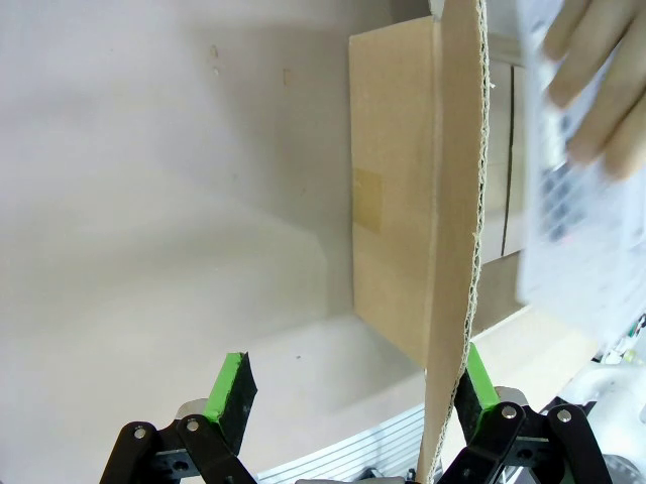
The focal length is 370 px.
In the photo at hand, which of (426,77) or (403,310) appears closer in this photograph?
(426,77)

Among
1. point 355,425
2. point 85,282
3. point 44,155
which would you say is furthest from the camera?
point 355,425

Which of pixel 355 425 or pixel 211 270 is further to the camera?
pixel 355 425

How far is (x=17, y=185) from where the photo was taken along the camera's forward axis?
18.4 centimetres

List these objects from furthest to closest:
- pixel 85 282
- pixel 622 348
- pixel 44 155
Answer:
pixel 622 348
pixel 85 282
pixel 44 155

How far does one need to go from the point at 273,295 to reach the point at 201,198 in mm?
103

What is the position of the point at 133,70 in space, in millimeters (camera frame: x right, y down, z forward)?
(-126, -118, 201)

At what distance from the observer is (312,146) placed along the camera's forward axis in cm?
28.0

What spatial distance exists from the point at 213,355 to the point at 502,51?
0.434 m

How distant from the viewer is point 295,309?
0.319m

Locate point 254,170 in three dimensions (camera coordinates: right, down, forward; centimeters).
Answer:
(-5.1, -5.7, 26.5)

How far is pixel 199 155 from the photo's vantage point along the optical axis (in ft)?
0.795

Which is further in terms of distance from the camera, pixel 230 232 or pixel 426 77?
pixel 230 232

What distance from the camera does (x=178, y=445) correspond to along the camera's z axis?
9.0cm

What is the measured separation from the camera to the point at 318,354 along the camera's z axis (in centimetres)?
34.9

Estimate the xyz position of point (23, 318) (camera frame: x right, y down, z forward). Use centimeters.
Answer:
(-22.7, 5.4, 20.8)

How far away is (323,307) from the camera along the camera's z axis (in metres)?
0.333

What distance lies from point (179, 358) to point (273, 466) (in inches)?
7.76

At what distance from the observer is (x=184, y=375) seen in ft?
0.943

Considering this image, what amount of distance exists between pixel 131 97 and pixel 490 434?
0.260 meters

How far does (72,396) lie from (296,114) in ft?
0.985

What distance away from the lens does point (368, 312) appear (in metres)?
0.323

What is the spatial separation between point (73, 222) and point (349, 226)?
0.223m
